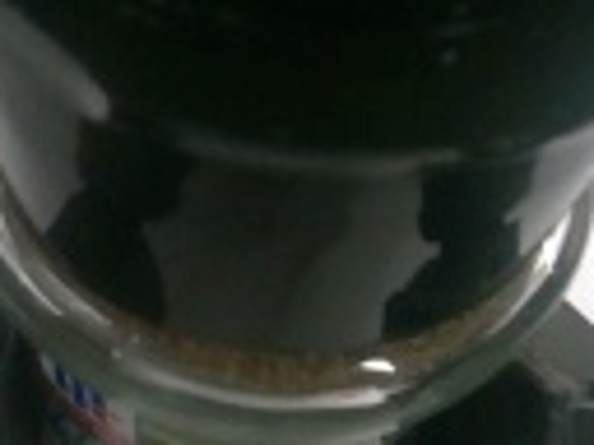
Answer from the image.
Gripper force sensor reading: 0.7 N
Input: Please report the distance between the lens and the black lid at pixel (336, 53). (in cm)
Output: 4.0 centimeters
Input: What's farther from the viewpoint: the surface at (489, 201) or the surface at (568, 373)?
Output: the surface at (568, 373)
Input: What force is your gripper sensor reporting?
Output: My gripper force sensor is reporting 0.7 N.
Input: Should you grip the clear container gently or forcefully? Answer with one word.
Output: Gently
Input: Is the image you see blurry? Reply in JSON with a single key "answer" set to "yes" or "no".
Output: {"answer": "yes"}
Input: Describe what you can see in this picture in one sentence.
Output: A blurry close-up shows a clear, rounded container with a dark top and some brownish, grainy material visible inside, with part of a colourful label at the lower left.
